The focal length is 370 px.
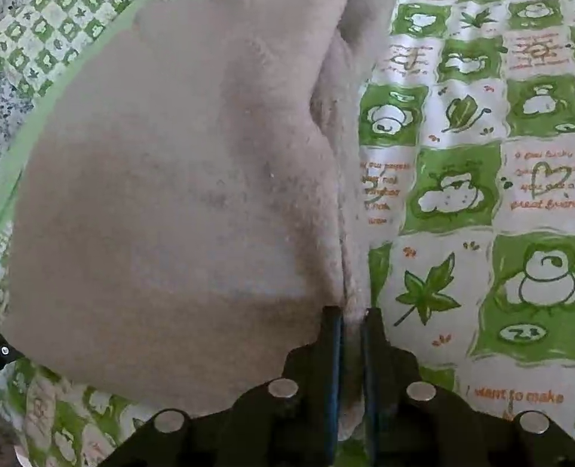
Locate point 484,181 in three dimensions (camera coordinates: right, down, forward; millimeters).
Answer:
(79, -21, 132)

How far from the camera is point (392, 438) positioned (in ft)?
0.218

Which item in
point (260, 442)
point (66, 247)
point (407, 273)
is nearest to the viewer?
point (260, 442)

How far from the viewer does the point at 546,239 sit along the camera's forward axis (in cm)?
10.2

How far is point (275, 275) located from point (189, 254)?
0.035 meters

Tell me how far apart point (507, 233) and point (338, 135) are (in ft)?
0.247

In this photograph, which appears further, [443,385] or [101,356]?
[101,356]

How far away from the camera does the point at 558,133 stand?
121 millimetres

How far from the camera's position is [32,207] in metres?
0.180

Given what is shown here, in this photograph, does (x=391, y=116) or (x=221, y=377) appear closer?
(x=221, y=377)

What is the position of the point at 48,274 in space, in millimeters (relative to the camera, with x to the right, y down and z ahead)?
(-128, 22, 165)

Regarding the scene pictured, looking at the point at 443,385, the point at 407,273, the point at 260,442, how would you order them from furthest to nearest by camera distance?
the point at 407,273
the point at 443,385
the point at 260,442

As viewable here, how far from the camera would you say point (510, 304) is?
0.099 m

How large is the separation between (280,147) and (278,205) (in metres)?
0.021

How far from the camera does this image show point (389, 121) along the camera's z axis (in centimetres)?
17.9

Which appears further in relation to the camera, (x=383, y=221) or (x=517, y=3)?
(x=517, y=3)

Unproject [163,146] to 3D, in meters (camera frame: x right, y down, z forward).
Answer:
(-0.055, -0.037, 0.151)

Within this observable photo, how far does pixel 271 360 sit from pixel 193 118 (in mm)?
103

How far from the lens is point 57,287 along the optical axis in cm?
16.1

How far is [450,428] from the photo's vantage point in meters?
0.061

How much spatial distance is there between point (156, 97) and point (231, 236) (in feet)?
0.295

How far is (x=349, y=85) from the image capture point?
16.6cm

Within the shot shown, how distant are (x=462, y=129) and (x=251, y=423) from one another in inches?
5.99
